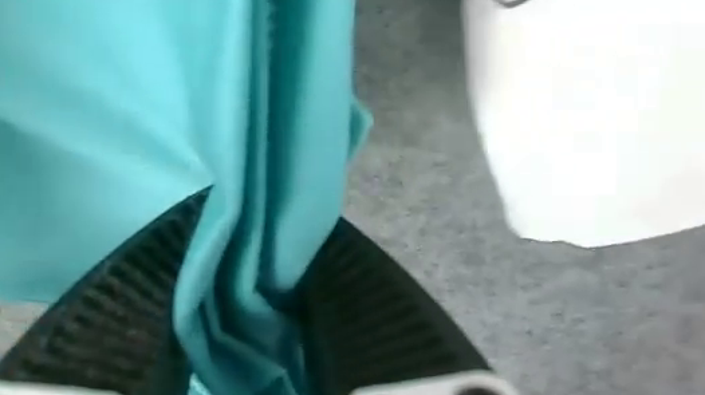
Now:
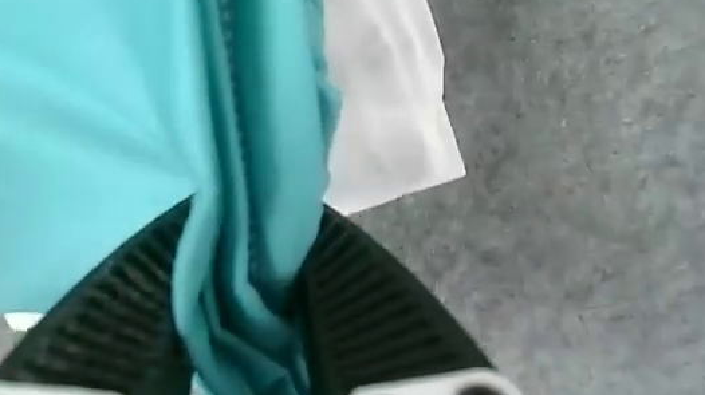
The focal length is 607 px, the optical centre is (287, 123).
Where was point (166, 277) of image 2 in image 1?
on the gripper
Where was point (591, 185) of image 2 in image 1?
out of view
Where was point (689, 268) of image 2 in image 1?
out of view
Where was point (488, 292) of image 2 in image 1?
out of view
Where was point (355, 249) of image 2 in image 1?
on the gripper
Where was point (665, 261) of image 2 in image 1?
out of view
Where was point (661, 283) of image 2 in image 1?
out of view
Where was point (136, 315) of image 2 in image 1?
on the gripper
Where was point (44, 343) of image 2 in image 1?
on the gripper
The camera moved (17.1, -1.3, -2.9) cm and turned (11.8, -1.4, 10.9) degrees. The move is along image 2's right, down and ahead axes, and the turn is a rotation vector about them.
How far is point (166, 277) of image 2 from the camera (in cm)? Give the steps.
In image 1: it moves with the camera, so can't triangulate
Estimated depth: about 10.2 cm
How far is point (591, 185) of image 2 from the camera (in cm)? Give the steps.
In image 1: out of view, so can't triangulate
Estimated depth: about 21.1 cm
